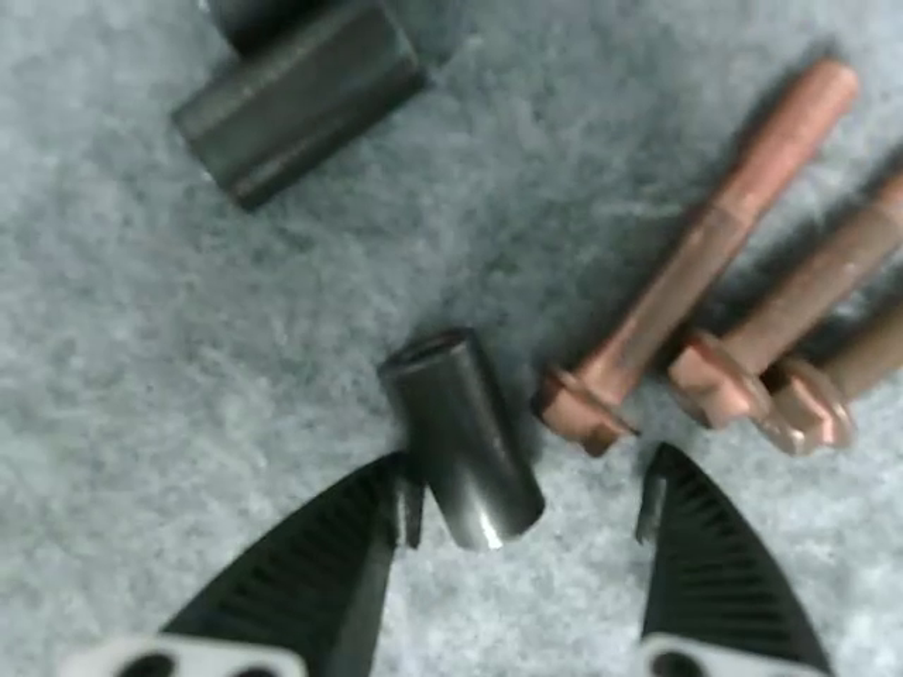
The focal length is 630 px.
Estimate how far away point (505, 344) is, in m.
0.110
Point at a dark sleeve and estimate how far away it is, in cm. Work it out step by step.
Location: (463, 453)
Opposite edges: (422, 340), (502, 546)
Size in the image = sqrt((502 - 422)^2 + (546 - 340)^2) = 221 px
Actual size ≈ 3.7 cm
Depth = focal length * actual size / size in the image = 630 * 3.7 / 221 = 10.5 cm
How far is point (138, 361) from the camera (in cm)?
10.5
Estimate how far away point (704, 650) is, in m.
0.076
